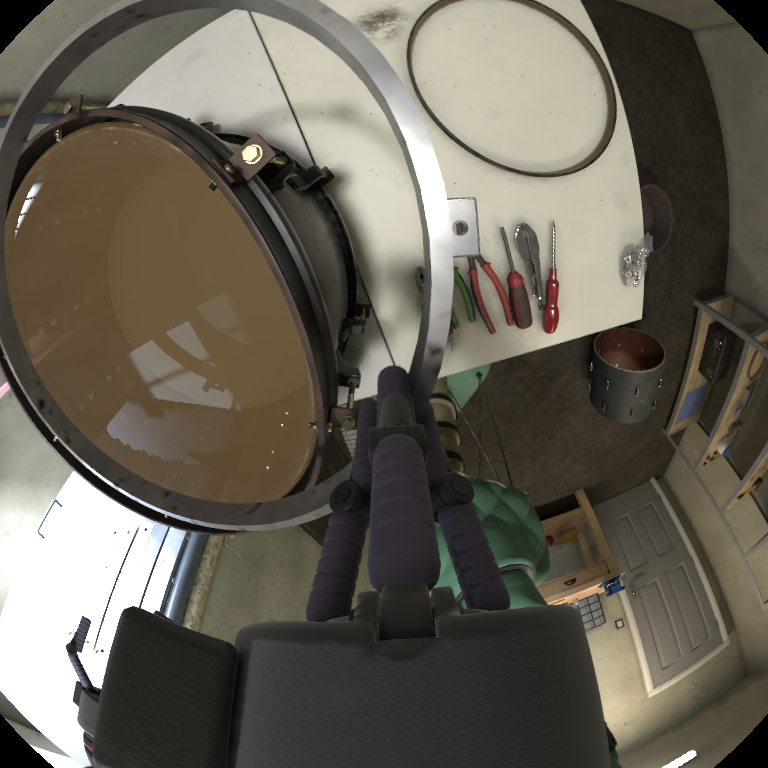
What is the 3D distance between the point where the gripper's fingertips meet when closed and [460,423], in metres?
1.626

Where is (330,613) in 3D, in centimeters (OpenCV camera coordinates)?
(-1.6, 6.7, 7.1)

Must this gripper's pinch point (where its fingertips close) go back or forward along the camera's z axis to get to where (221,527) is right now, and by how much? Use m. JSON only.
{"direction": "forward", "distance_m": 0.053}

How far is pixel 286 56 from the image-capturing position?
0.792 feet

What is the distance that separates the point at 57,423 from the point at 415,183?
12.09 inches

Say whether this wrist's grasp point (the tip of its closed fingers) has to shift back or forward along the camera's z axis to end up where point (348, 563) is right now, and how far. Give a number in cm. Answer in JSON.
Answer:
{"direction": "back", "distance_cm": 4.7}

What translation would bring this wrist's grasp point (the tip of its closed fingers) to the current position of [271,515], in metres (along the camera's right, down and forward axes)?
(-0.080, 0.074, 0.049)

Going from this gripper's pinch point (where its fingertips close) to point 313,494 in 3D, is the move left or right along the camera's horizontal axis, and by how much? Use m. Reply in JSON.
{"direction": "left", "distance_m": 0.048}

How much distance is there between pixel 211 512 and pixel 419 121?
25.6cm

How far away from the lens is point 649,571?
1.598 meters

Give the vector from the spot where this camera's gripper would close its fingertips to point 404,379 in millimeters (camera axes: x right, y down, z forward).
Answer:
(3, -15, -10)

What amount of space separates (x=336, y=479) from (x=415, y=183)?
151mm

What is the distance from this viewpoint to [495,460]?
1.885m

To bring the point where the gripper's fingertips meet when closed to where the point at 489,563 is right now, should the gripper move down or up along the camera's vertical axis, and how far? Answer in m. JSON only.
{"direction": "down", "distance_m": 0.042}

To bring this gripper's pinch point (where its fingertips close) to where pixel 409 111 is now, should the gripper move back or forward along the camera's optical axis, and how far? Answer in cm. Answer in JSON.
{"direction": "back", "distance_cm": 7.0}

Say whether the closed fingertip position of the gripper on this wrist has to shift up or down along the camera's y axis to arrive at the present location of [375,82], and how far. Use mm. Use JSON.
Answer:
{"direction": "up", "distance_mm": 99}

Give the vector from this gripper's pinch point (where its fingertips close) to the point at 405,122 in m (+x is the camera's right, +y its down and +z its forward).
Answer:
(0.001, -0.087, -0.068)

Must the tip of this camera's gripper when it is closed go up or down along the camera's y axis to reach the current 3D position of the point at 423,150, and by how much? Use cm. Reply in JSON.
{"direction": "up", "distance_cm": 8.0}

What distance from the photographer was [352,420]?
250 mm

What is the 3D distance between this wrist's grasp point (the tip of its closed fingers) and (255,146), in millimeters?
176
